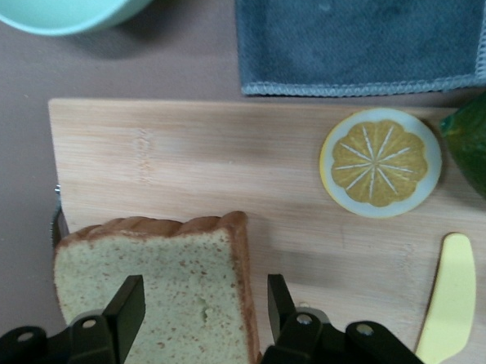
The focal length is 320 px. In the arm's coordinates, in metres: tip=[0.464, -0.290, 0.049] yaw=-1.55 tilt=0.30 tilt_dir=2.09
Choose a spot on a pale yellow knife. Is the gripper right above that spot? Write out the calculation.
Pale yellow knife: at (450, 297)
Going straight down, the gripper lands at: (218, 261)
Error right in the image ≈ 0.129 m
Error up in the image ≈ -0.015 m
Image right, in the arm's axes = (cos(yaw), sin(yaw)) = (cos(-1.55), sin(-1.55)) = (0.021, -1.000)
Image up, in the arm's axes = (-sin(yaw), cos(yaw)) = (1.000, 0.021)
Move = error right × image right + error up × image up = 0.129 × (0.021, -1.000) + (-0.015) × (1.000, 0.021) = (-0.012, -0.129) m
Target = tip + move = (0.464, -0.290) + (-0.012, -0.129) = (0.452, -0.419) m
Length of the move = √((-0.012)² + (-0.129)²) = 0.130 m
Lined up (within 0.02 m)? 0.130 ≥ 0.02, so no
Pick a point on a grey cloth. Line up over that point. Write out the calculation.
Grey cloth: at (360, 31)
Going straight down, the gripper lands at: (218, 261)
Error right in the image ≈ 0.071 m
Error up in the image ≈ 0.127 m
Image right, in the arm's axes = (cos(yaw), sin(yaw)) = (cos(-1.55), sin(-1.55)) = (0.021, -1.000)
Image up, in the arm's axes = (-sin(yaw), cos(yaw)) = (1.000, 0.021)
Move = error right × image right + error up × image up = 0.071 × (0.021, -1.000) + 0.127 × (1.000, 0.021) = (0.128, -0.068) m
Target = tip + move = (0.464, -0.290) + (0.128, -0.068) = (0.592, -0.358) m
Length of the move = √(0.128² + (-0.068)²) = 0.145 m
Lined up to begin with (within 0.02 m)? 0.145 ≥ 0.02, so no
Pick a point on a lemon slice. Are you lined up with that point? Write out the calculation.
Lemon slice: at (381, 163)
Going straight down, the gripper lands at: (218, 261)
Error right in the image ≈ 0.084 m
Error up in the image ≈ 0.060 m
Image right, in the arm's axes = (cos(yaw), sin(yaw)) = (cos(-1.55), sin(-1.55)) = (0.021, -1.000)
Image up, in the arm's axes = (-sin(yaw), cos(yaw)) = (1.000, 0.021)
Move = error right × image right + error up × image up = 0.084 × (0.021, -1.000) + 0.060 × (1.000, 0.021) = (0.062, -0.083) m
Target = tip + move = (0.464, -0.290) + (0.062, -0.083) = (0.526, -0.373) m
Length of the move = √(0.062² + (-0.083)²) = 0.104 m
Lined up (within 0.02 m)? 0.104 ≥ 0.02, so no
